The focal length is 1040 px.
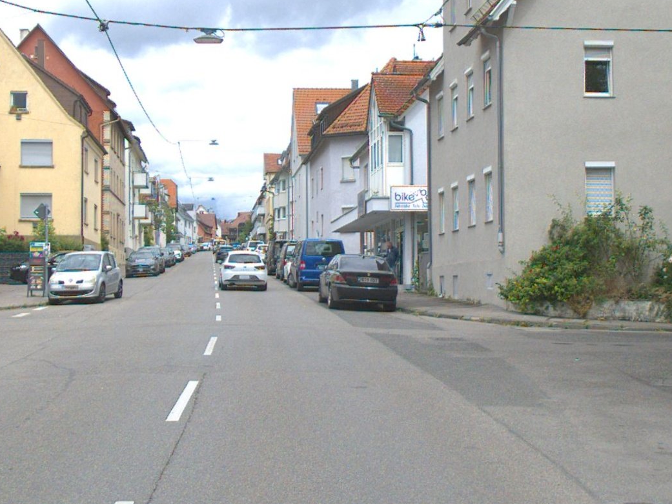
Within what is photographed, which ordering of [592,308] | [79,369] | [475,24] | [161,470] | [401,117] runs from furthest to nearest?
[401,117], [475,24], [592,308], [79,369], [161,470]

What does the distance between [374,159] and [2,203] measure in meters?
24.9

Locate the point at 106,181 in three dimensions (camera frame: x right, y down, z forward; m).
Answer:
(-16.55, -4.84, 74.90)

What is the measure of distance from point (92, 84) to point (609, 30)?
190ft

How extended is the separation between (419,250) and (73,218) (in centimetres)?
2513

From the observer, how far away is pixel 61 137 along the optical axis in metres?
58.8

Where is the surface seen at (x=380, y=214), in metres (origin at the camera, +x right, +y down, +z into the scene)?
(1.84, -1.49, 43.28)

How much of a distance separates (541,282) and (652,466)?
18089mm

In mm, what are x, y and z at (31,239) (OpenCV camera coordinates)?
(-17158, -659, 58403)

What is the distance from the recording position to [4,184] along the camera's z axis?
58.4 m

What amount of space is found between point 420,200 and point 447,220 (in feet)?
24.8

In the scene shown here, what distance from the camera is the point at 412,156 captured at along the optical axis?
41549 millimetres

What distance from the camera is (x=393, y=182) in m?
41.6

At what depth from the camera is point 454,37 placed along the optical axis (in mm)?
31955

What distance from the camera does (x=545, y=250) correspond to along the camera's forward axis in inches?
1024

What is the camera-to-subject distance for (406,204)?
40663mm

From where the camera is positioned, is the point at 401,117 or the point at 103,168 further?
the point at 103,168

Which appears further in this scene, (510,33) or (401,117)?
(401,117)

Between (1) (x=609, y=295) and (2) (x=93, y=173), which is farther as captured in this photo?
(2) (x=93, y=173)

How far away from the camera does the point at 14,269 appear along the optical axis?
149 feet

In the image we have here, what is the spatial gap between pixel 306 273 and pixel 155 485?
32.8 meters

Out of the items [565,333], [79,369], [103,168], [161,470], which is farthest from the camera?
[103,168]

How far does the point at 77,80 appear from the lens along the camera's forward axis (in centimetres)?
7485
